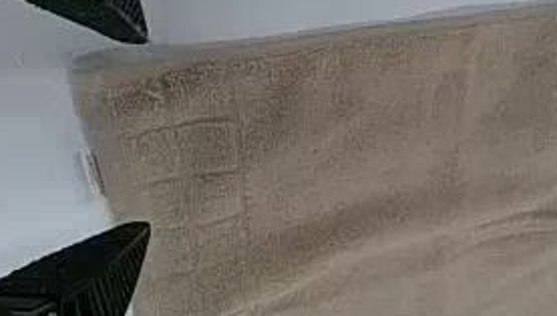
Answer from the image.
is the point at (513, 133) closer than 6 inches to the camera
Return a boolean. False
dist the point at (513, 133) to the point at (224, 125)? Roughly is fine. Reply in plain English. roughly 8 inches
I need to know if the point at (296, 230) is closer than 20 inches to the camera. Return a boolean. True
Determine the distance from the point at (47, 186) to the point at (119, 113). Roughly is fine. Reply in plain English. I'd say 2 inches.
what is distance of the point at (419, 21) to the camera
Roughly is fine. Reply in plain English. 10 inches from the camera.
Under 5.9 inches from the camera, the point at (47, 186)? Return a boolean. False
